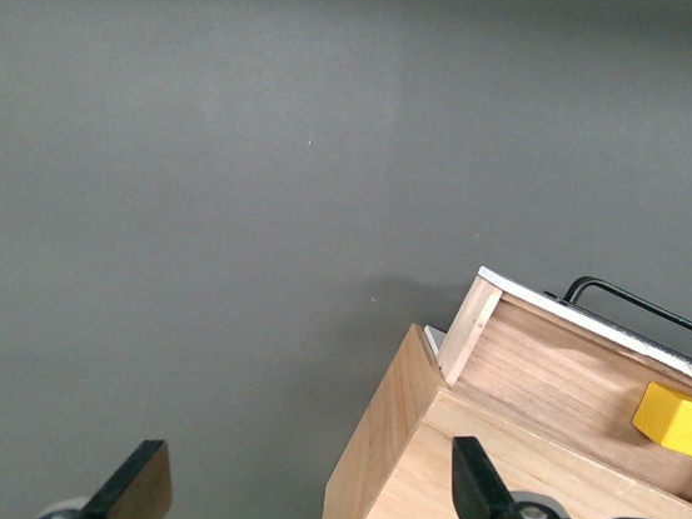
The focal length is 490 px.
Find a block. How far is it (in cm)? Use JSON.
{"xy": [677, 419], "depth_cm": 43.7}
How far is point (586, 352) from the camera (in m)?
0.48
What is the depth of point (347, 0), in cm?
53.5
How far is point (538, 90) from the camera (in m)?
0.55
